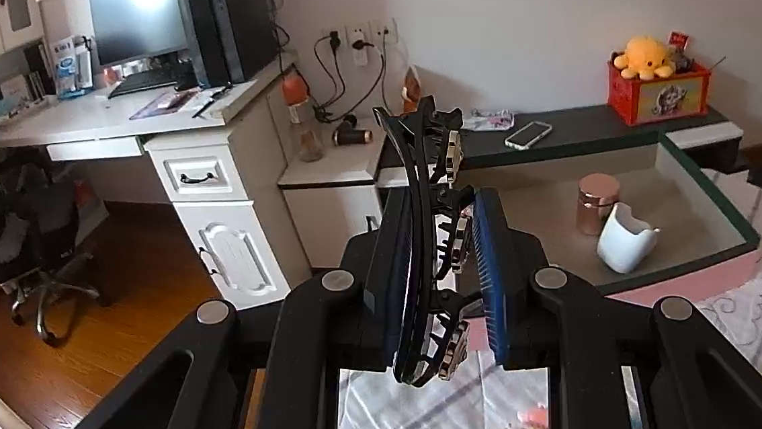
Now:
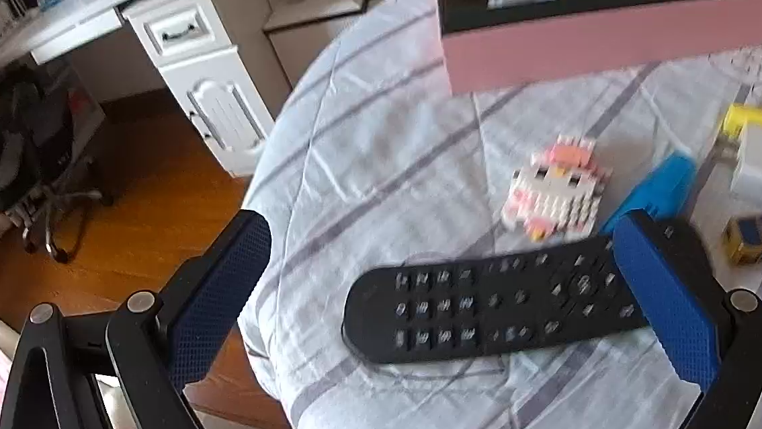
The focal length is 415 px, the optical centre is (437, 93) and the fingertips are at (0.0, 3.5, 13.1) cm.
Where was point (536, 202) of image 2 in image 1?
out of view
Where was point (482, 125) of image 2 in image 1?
[484, 381]
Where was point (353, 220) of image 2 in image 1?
out of view
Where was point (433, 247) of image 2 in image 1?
out of view
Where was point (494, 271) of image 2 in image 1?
out of view
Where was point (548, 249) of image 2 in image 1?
out of view
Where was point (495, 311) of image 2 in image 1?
out of view
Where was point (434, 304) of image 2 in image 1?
out of view
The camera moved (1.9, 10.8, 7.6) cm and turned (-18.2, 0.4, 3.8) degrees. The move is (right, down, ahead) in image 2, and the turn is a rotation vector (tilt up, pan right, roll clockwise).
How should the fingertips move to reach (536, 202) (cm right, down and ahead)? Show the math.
In image 1: out of view, so can't triangulate
Depth: about 17.2 cm
Right of the camera: about 4.3 cm
Down from the camera: about 4.7 cm
From the fingertips = (right, down, depth) - fingertips = (4.3, 4.7, 17.2) - (0.0, 3.5, 13.1) = (4.3, 1.2, 4.1) cm
Is that point where the fingertips would close? no
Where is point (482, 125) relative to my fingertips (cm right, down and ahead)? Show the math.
In image 1: (484, 381)
Lens distortion: too large to triangulate
Depth: about 24.2 cm
Right of the camera = (x - centre x) * depth / focal length = (482 - 437) * 24.2 / 415 = 2.6 cm
Down from the camera = (y - centre y) * depth / focal length = (125 - 93) * 24.2 / 415 = 1.9 cm
From the fingertips = (right, down, depth) - fingertips = (2.6, 1.9, 24.2) - (0.0, 3.5, 13.1) = (2.6, -1.6, 11.1) cm
Is that point where the fingertips would close? no
